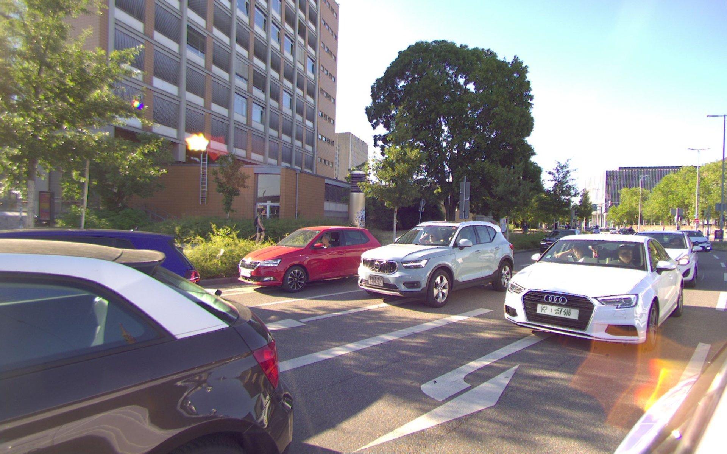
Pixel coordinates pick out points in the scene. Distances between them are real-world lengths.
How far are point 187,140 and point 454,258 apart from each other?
3242 centimetres

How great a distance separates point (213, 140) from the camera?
37591 millimetres

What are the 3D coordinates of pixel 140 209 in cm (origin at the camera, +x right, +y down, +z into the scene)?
(-1414, -81, 2435)

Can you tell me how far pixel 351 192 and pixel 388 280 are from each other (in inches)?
624

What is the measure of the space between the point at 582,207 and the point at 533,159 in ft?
53.0

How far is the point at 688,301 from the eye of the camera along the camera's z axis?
24.7ft

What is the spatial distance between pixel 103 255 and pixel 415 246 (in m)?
6.16

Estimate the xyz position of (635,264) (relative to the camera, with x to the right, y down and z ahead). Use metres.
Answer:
(3.73, 0.55, 5.06)

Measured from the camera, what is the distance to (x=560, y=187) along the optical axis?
32.4 meters

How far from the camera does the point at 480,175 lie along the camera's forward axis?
36.6 m

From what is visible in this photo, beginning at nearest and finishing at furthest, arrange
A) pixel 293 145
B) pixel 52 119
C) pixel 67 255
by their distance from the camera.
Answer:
1. pixel 67 255
2. pixel 52 119
3. pixel 293 145

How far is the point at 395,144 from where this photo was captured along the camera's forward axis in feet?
48.7

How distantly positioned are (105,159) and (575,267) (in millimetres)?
9274

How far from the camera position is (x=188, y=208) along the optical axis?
2893 cm

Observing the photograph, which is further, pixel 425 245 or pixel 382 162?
pixel 382 162

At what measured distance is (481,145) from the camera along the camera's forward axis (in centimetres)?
3255

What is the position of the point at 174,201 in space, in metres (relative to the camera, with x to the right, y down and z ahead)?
(-14.32, -1.56, 29.19)

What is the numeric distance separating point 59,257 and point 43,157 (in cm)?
860

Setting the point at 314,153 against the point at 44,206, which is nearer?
the point at 44,206

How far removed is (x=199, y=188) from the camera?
2850cm

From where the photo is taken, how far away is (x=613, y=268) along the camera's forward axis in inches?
198

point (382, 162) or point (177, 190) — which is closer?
point (382, 162)

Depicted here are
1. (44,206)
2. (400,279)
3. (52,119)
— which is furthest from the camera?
(44,206)
